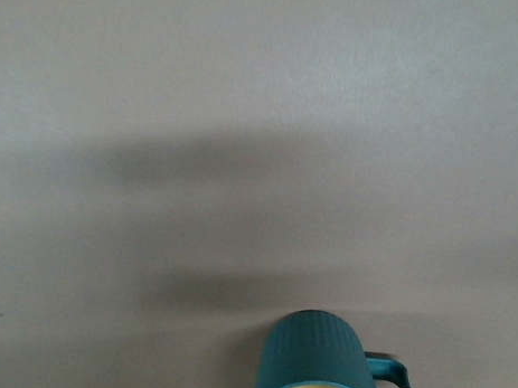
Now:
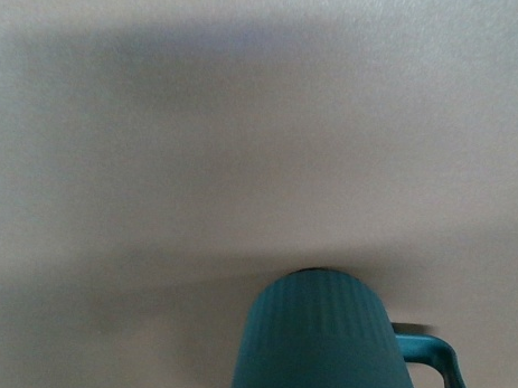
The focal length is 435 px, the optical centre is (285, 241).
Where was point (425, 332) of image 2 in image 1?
[388, 357]
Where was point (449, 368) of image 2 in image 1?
[403, 382]
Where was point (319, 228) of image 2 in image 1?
[315, 284]
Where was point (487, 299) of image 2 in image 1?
[429, 332]
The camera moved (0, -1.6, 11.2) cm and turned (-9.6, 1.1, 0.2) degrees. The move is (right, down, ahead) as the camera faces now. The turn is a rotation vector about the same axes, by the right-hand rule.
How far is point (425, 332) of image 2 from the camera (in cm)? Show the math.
Same point in image 1: (388, 357)
Lens distortion: small
With the camera's turn undone = (388, 357) rotated by (9.6, -1.1, -0.2) degrees = (377, 281)
Disparity in y = 281 - 332 = -51 px
Pixels from centre = 281 - 241 = 40 px
Depth = (focal length × move down - pixels from centre × move ahead) / disparity = (435 × (-1.6) - 40 × 11.2) / (-51) = (-696 - 448) / (-51) = -1144 / (-51) = 22.4 cm
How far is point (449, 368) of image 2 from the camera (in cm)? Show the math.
Same point in image 1: (403, 382)
Lens distortion: small
With the camera's turn undone = (403, 382) rotated by (9.6, -1.1, -0.2) degrees = (390, 304)
Disparity in y = 304 - 368 = -64 px
Pixels from centre = 304 - 241 = 63 px
Depth = (focal length × move down - pixels from centre × move ahead) / disparity = (435 × (-1.6) - 63 × 11.2) / (-64) = (-696 - 705.6) / (-64) = -1401.6 / (-64) = 21.9 cm
